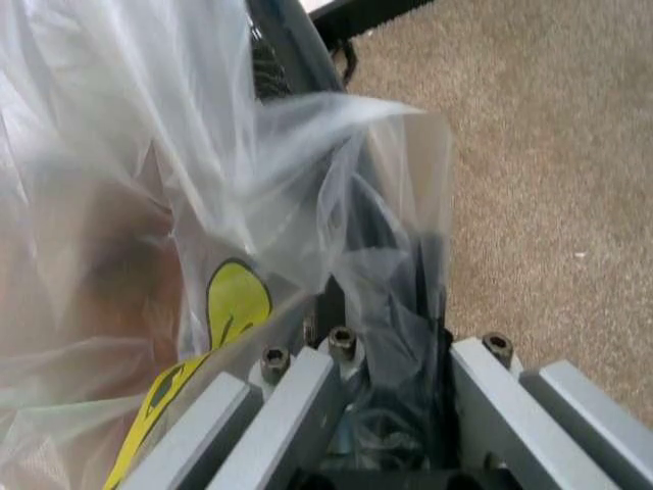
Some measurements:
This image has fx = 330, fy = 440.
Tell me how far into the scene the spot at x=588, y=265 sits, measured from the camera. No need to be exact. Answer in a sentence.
The estimated depth of the spot at x=588, y=265 from the camera is 32 cm.

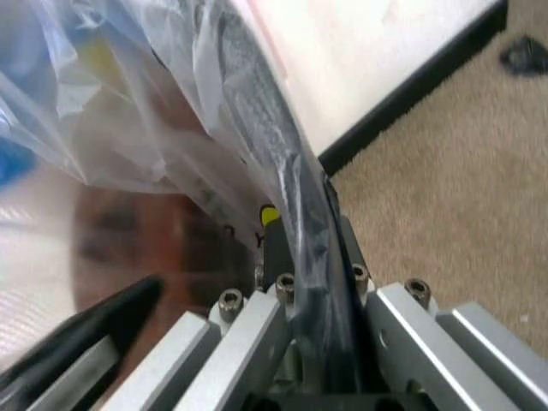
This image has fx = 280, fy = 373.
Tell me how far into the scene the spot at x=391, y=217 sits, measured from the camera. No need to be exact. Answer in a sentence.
The estimated depth of the spot at x=391, y=217 from the camera is 45 cm.

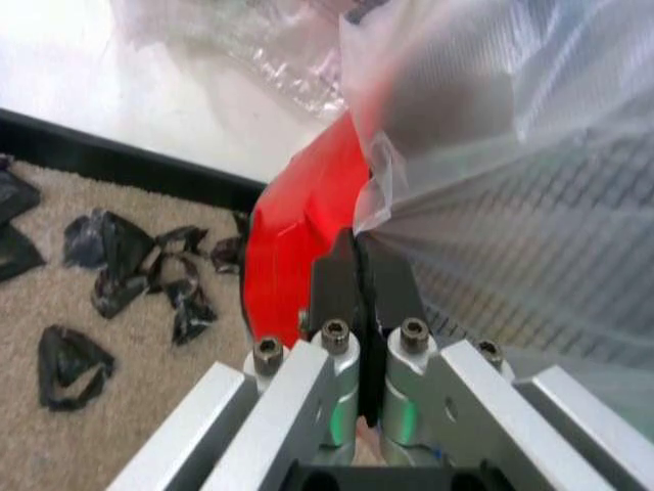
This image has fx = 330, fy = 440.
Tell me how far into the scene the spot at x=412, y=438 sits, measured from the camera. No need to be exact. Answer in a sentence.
The estimated depth of the spot at x=412, y=438 from the camera is 9 cm.

